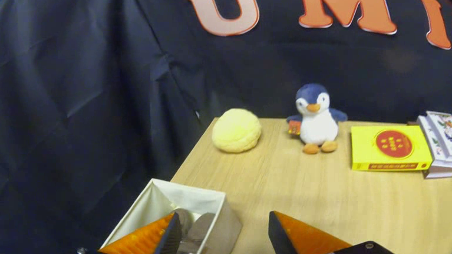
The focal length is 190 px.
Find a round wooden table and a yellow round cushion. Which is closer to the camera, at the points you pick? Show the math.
Round wooden table: at (340, 201), depth ≈ 39.0 cm
Yellow round cushion: at (236, 130), depth ≈ 59.5 cm
Compare the depths: 39.0 < 59.5
Closer to the camera: round wooden table
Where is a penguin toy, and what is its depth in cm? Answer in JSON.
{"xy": [315, 119], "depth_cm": 51.5}
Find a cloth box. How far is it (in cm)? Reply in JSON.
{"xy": [216, 236], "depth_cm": 28.9}
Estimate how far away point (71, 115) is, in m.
0.593
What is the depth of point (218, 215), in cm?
29.1
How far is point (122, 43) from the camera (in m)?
0.731
